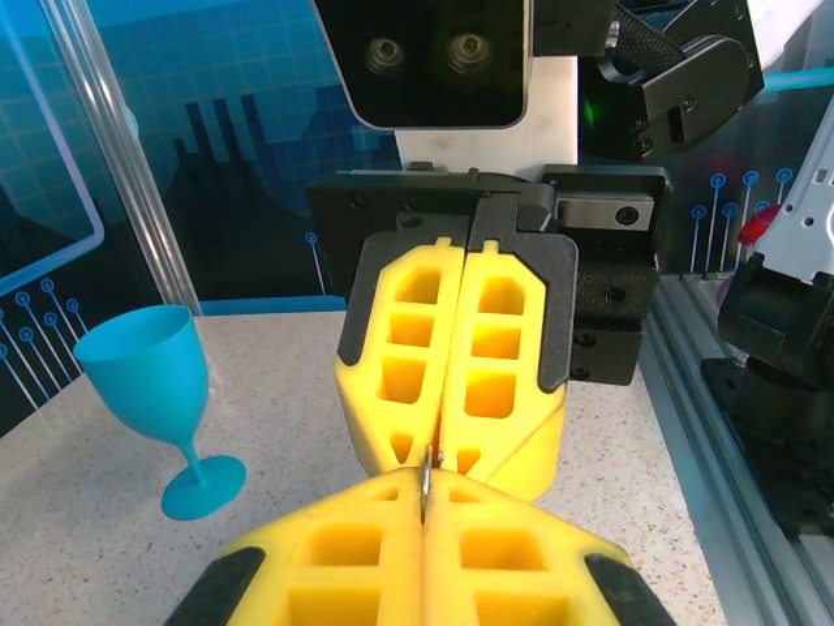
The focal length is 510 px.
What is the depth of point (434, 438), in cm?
10.3
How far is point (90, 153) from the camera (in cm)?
70.2
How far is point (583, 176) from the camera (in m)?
0.141
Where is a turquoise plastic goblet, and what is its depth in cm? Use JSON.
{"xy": [158, 393], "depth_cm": 37.0}
